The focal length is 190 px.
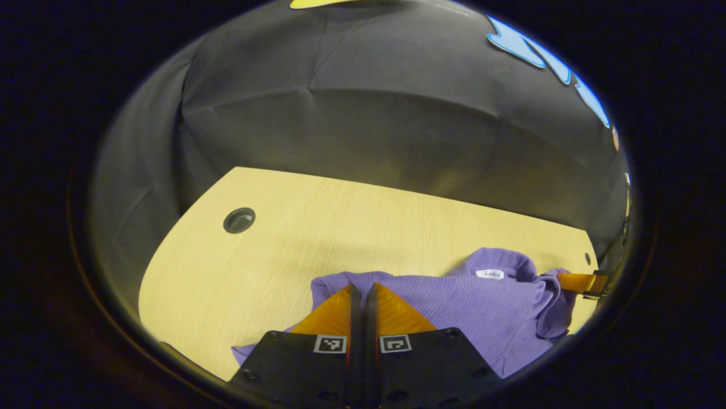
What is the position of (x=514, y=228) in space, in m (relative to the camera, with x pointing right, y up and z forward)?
(0.307, -0.043, 0.273)

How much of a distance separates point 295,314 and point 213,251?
15.5 cm

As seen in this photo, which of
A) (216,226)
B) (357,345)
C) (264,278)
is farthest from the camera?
(216,226)

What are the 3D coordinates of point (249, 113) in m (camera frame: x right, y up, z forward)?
(-0.243, 0.233, 0.281)

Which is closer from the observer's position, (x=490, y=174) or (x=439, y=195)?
(x=490, y=174)

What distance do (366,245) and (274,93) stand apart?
1.148 feet

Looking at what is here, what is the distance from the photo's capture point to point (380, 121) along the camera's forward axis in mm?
260

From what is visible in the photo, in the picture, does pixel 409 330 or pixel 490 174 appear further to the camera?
pixel 490 174

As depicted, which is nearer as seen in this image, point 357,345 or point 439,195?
point 357,345

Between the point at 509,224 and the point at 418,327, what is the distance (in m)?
0.344

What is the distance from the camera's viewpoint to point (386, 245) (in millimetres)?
235

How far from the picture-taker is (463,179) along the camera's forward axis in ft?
0.961

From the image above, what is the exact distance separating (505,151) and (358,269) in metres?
0.318

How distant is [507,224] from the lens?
0.281 m

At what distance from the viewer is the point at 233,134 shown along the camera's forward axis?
1.062ft

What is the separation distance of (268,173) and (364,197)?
22.3 cm

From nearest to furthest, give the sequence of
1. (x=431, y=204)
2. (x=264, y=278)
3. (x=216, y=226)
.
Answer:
1. (x=264, y=278)
2. (x=216, y=226)
3. (x=431, y=204)

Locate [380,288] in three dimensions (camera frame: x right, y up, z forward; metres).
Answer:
(0.013, -0.067, 0.123)

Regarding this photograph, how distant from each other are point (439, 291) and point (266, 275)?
0.187 metres

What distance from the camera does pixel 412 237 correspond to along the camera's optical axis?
24.8 cm

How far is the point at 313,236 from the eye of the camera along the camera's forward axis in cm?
23.6

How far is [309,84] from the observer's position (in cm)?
23.1

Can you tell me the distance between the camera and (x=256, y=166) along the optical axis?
38.2cm
